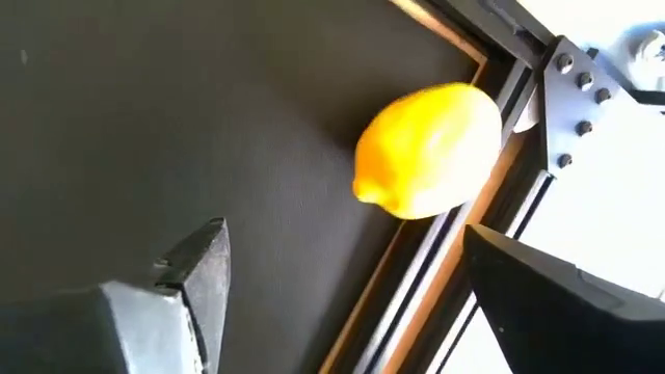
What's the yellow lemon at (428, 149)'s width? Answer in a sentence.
The true width of the yellow lemon at (428, 149) is 6.2 cm.
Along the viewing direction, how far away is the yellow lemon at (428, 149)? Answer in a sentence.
The picture puts the yellow lemon at (428, 149) at a depth of 13.7 cm.
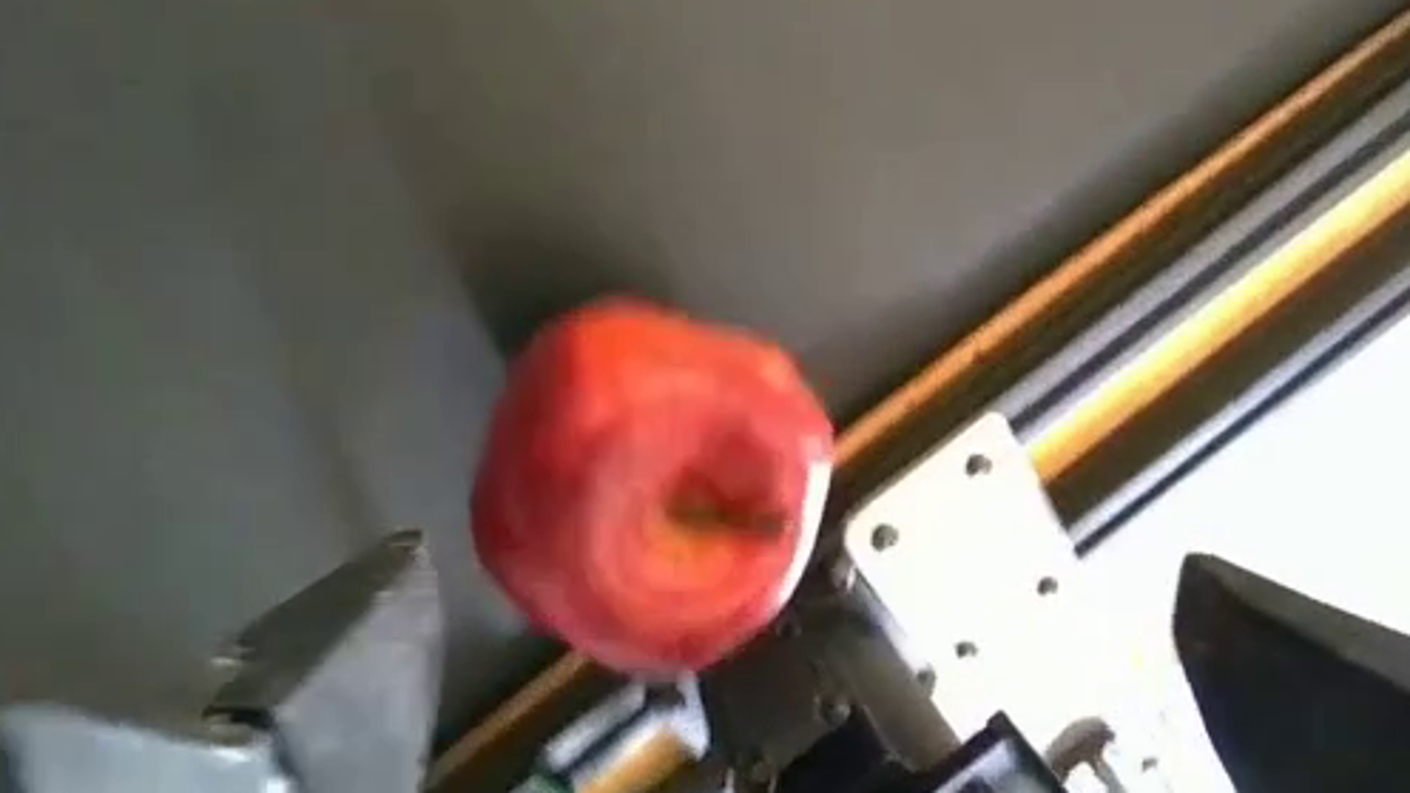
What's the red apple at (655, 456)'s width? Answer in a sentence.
The true width of the red apple at (655, 456) is 6.6 cm.
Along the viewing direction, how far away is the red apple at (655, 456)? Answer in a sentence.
The picture puts the red apple at (655, 456) at a depth of 17.4 cm.
